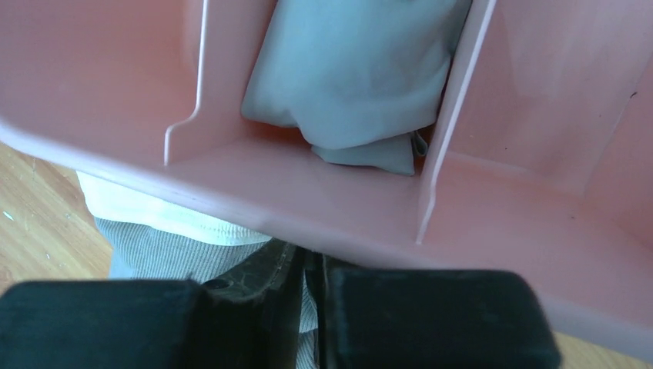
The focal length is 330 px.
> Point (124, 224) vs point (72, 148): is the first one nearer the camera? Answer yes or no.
No.
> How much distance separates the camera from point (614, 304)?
63 millimeters.
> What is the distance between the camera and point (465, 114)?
125 millimeters.
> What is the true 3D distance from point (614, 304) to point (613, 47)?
90 millimeters.
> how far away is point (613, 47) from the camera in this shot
108 millimeters.
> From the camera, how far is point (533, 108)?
119 millimeters.
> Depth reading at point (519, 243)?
76 millimeters.
